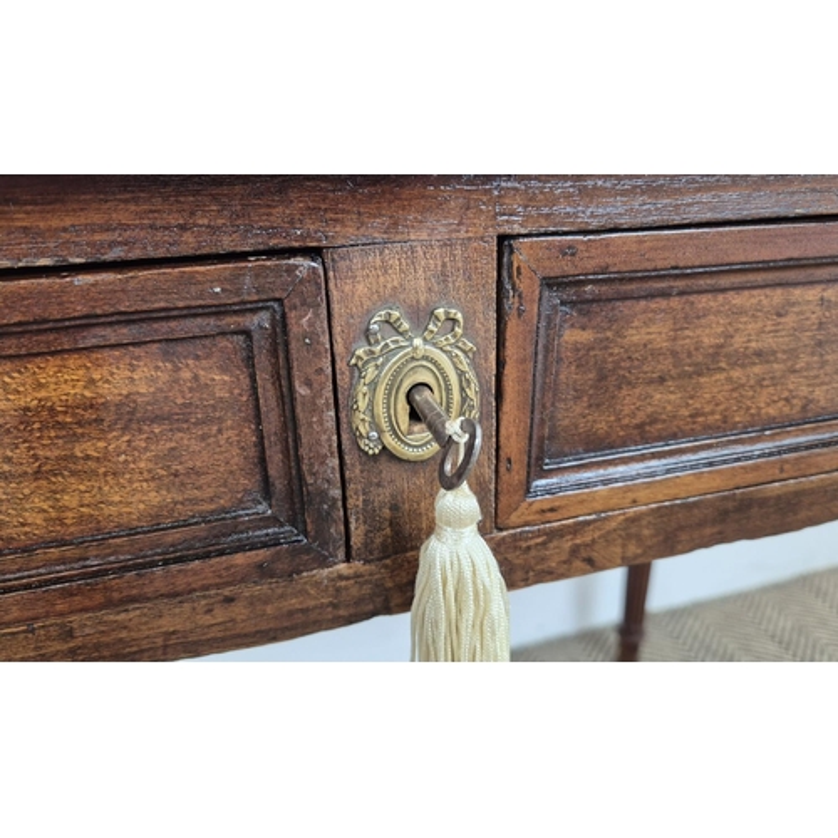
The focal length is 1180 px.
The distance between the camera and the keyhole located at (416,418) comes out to 0.412 metres.
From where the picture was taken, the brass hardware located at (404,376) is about 0.398 metres away.
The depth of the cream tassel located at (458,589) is 0.404 metres.
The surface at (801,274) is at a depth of 0.433 metres.
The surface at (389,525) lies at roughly 0.421 metres from the camera.
